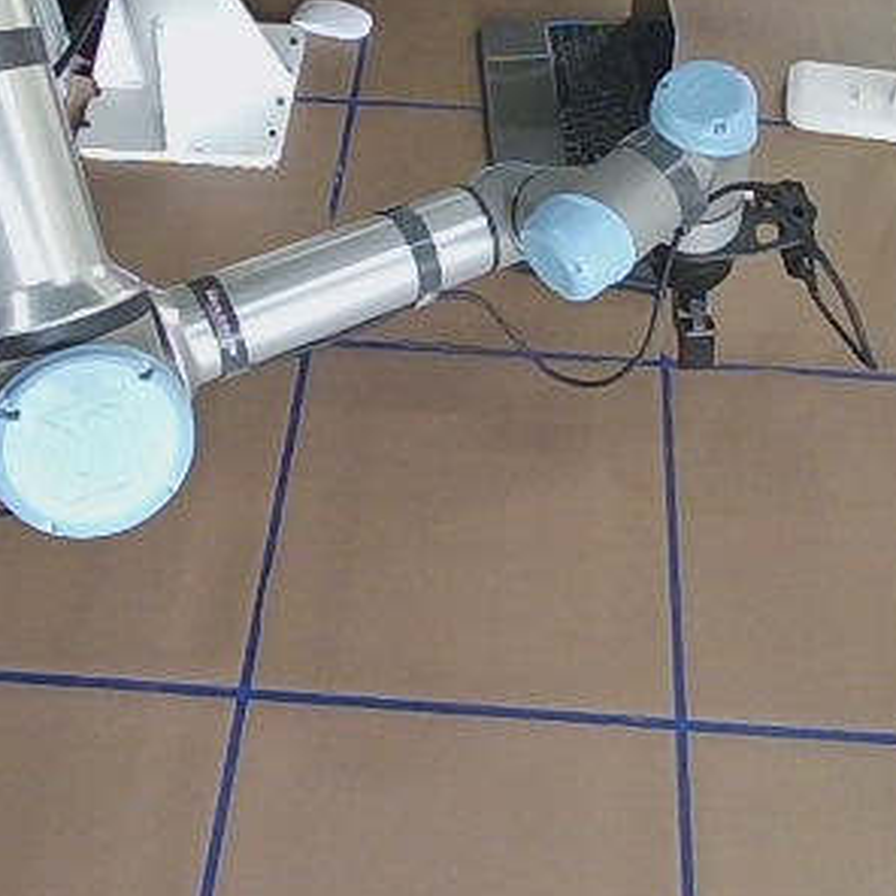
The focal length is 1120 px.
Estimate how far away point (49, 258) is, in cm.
62.2
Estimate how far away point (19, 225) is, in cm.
62.8
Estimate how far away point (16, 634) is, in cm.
105.8
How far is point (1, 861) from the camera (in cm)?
94.2
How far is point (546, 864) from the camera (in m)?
0.939
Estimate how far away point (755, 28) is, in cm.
157.3
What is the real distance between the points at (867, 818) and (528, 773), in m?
0.292
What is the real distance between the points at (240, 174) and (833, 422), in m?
0.767
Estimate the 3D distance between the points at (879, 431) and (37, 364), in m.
0.897
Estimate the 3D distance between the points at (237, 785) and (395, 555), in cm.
25.7
